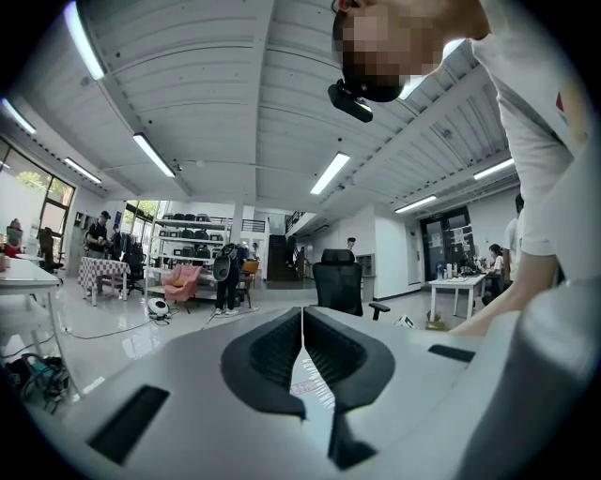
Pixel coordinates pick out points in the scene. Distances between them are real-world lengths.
direct distance the spot at pixel (431,226)–the spot at pixel (285,191): 17.0 ft
the spot at pixel (285,191) distance to camera: 11.6 ft
distance between the spot at pixel (332,232) and the spot at pixel (249,184): 11.5 ft
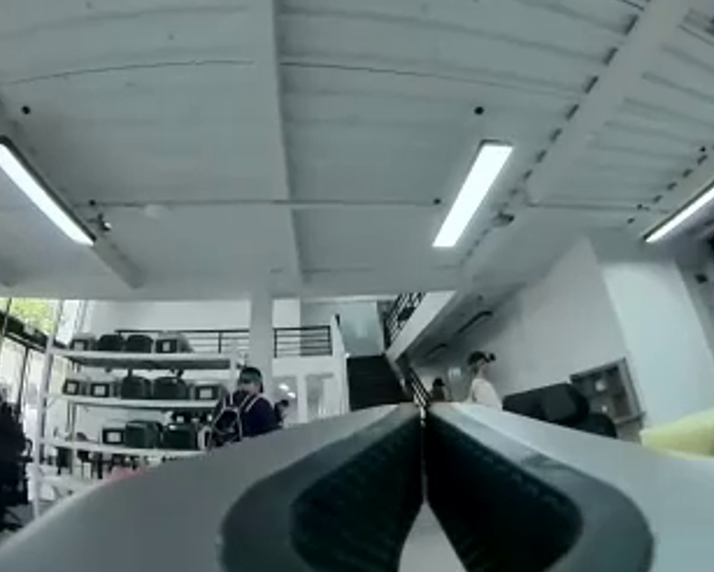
direct distance the spot at pixel (470,10)–the spot at pixel (394,331): 17.1 ft
the spot at pixel (470,10) distance to camera: 4.4 ft
distance between the spot at pixel (136,170) and the spot at pixel (243,236): 3.6 ft
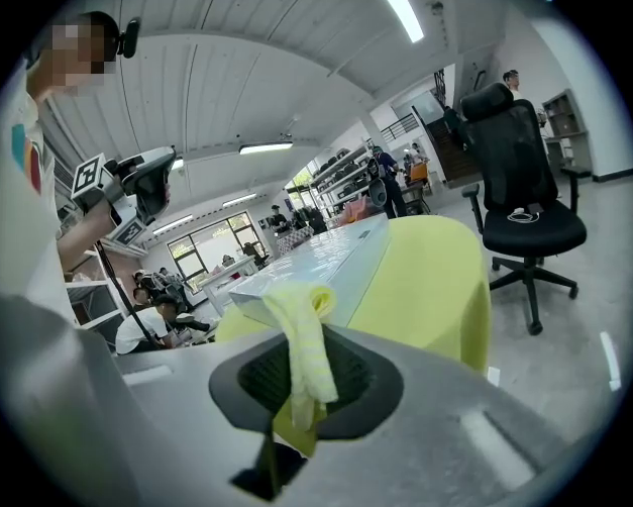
direct distance the spot at pixel (410,211)–the spot at pixel (216,233): 18.7 ft
the spot at pixel (200,197) distance to camera: 11.0 ft
distance between the spot at pixel (364,155) and the spot at pixel (180,227): 19.7 ft
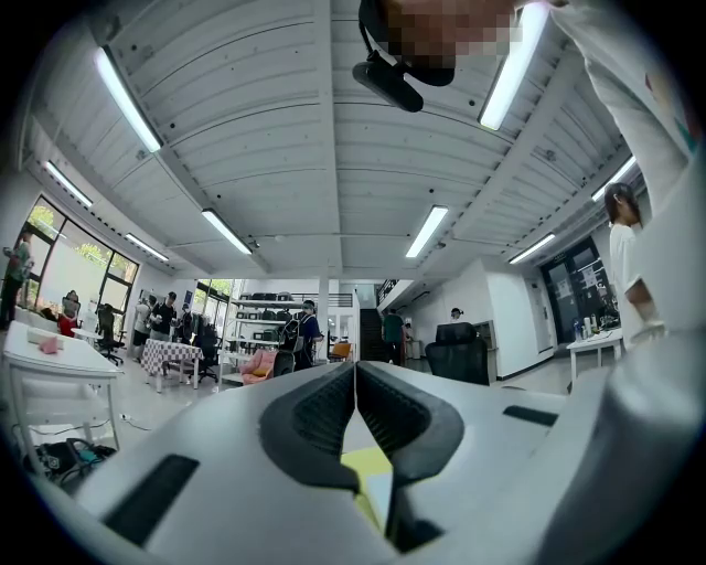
direct distance the spot at pixel (489,284)–the spot at pixel (278,285): 19.7 ft
the spot at pixel (278,285) distance to camera: 17.9 ft
distance between the spot at pixel (300,169) and the spot at pixel (365,183): 2.6 ft
